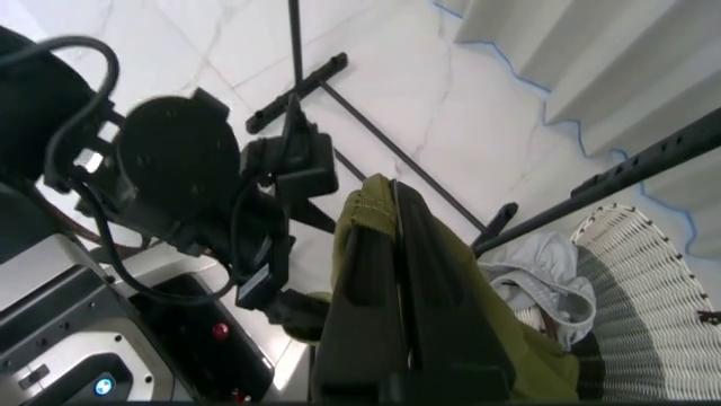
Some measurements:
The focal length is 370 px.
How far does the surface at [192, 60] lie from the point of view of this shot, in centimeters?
Looks like 116.2 centimeters.
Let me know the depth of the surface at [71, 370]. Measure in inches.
16.7 inches from the camera.
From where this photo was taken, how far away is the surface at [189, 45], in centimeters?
The depth is 118.0 centimeters.
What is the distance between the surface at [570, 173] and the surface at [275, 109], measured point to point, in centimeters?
~96.7 centimeters
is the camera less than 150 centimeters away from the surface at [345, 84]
yes
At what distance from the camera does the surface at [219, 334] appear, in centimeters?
Roughly 68.0 centimeters from the viewpoint.
